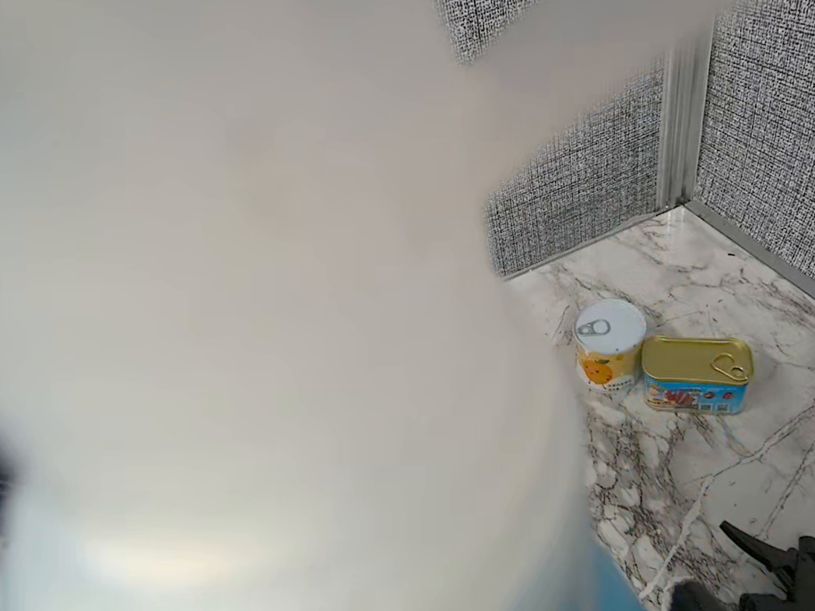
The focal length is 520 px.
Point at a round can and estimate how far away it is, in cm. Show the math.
Pixel: (611, 323)
Edge pixels: (610, 300), (610, 391)
Size in the image = 391 - 300 = 91 px
Actual size ≈ 9.3 cm
Distance from the camera = focal length × actual size / size in the image = 520 × 9.3 / 91 = 53.1 cm
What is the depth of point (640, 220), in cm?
77.7
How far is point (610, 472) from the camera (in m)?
0.509
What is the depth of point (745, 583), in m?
0.421
